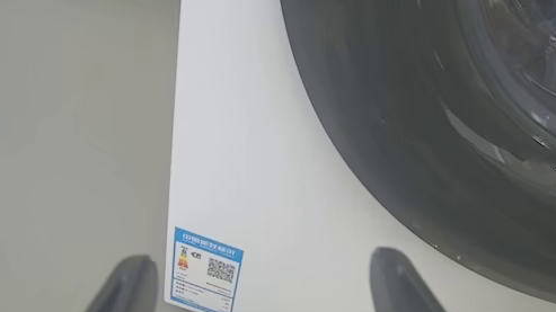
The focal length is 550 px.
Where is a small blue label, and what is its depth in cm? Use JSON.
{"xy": [205, 260], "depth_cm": 50.2}
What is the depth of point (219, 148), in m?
0.417
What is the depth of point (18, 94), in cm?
77.3
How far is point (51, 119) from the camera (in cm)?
74.9
